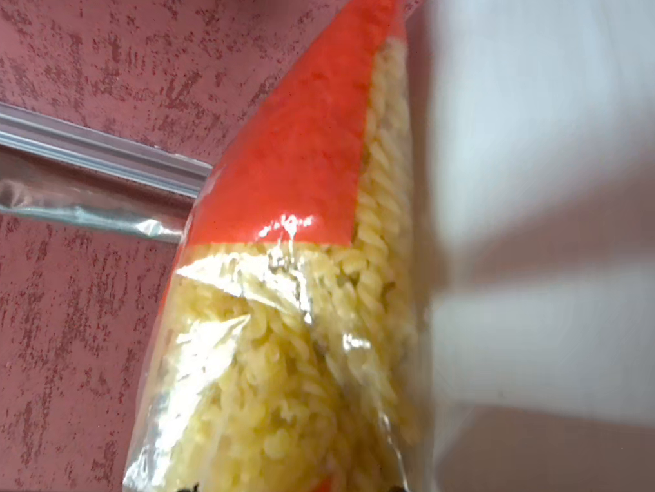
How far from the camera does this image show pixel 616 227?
0.08 m

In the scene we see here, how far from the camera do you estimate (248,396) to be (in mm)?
106

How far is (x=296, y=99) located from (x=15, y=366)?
0.50 metres

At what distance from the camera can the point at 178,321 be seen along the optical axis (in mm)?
131

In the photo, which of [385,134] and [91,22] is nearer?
[385,134]

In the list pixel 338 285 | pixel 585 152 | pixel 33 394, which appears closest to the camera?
pixel 585 152

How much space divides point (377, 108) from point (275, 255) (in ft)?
0.16

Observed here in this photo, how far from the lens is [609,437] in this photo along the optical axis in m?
0.07

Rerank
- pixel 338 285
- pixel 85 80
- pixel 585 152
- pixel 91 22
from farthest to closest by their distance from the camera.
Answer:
pixel 85 80 > pixel 91 22 > pixel 338 285 > pixel 585 152

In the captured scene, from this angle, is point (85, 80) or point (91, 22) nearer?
point (91, 22)

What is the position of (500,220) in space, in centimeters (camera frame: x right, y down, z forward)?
(3.8, -0.5, 10.3)

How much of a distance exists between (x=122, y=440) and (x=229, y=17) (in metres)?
0.45

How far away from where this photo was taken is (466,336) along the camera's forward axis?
10.4 centimetres

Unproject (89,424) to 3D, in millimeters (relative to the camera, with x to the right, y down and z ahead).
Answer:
(-285, 199, 483)

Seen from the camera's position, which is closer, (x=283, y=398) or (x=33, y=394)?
(x=283, y=398)

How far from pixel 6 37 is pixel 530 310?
1.468 feet

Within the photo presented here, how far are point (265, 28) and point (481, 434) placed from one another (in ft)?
0.97

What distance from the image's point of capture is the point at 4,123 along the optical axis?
0.47 metres

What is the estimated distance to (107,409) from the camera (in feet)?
1.62

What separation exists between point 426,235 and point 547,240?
36mm

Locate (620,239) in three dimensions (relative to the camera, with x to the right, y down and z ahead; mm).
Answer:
(49, -1, 80)

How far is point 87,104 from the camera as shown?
45.2 centimetres

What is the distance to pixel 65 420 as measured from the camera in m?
0.47
